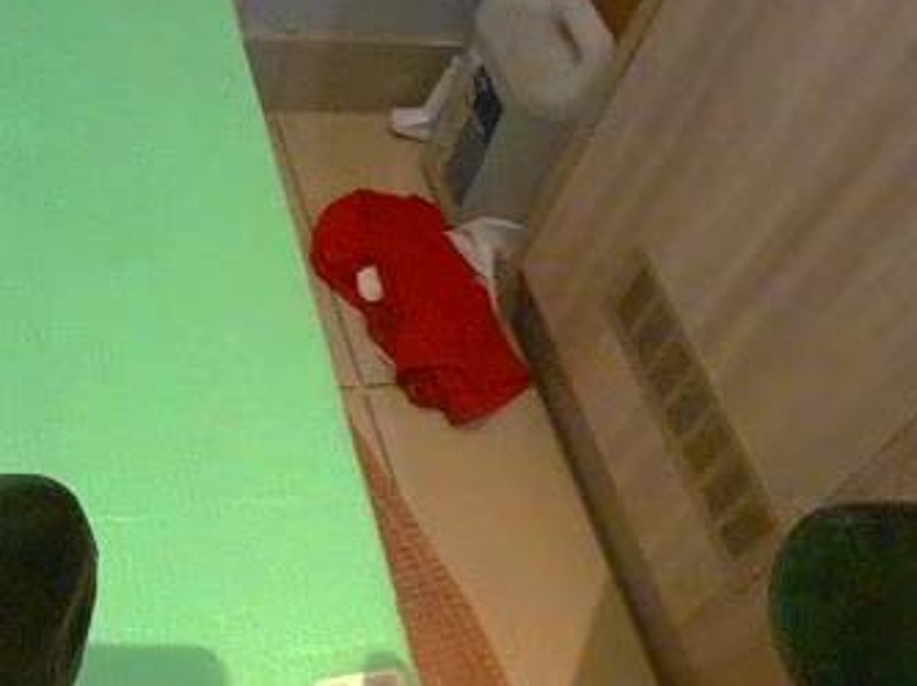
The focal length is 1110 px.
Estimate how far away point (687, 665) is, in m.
0.845
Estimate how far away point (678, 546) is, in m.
0.835
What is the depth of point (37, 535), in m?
0.091
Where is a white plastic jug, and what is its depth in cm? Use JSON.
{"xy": [527, 81], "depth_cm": 94.3}
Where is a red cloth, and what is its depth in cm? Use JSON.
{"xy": [436, 323], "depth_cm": 98.5}
